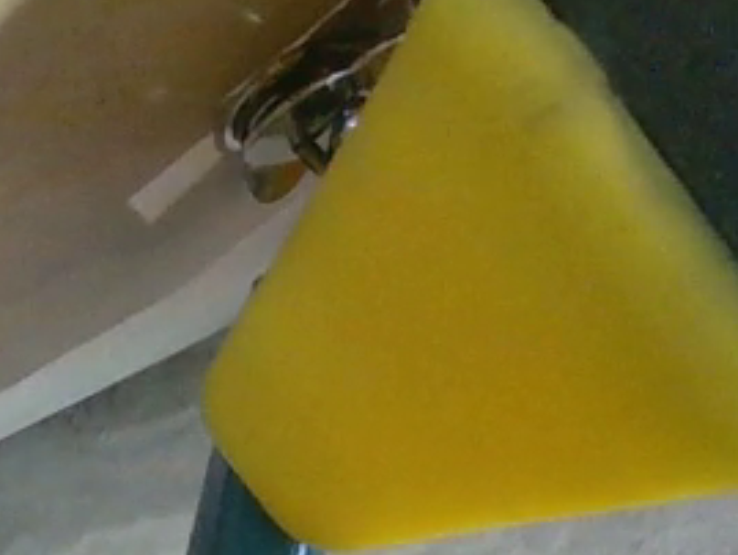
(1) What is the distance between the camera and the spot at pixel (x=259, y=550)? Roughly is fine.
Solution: 9 cm
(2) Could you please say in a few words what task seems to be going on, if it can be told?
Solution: Unclear; perhaps reaching near shiny metal items
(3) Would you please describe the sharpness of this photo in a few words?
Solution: Soft, blurry and grainy
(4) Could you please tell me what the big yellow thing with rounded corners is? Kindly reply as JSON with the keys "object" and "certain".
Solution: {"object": "smooth, tapered yellow piece, possibly part of the gripper", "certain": false}
